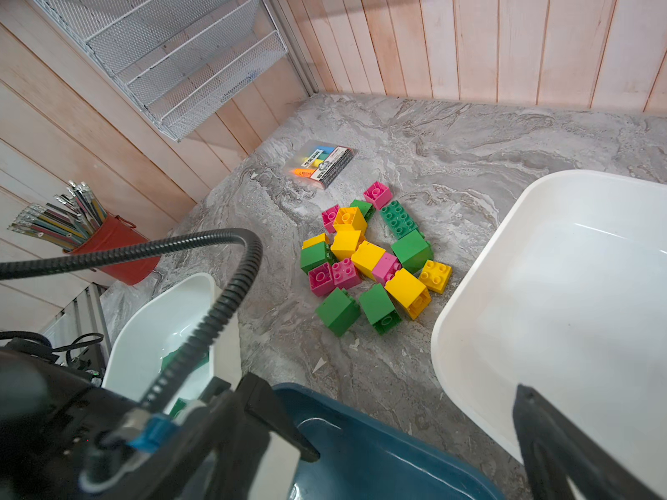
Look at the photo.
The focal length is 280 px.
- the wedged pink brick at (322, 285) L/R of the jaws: Left
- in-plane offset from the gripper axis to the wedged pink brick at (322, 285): Left: 6cm; down: 12cm
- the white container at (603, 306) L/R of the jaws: Right
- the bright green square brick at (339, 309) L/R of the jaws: Left
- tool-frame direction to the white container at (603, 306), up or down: Down
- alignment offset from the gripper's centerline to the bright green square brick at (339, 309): Left: 4cm; down: 13cm
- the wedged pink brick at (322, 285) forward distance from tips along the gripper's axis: 25cm
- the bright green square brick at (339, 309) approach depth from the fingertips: 20cm
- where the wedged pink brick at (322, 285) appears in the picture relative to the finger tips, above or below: Above
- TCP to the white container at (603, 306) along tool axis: 14cm
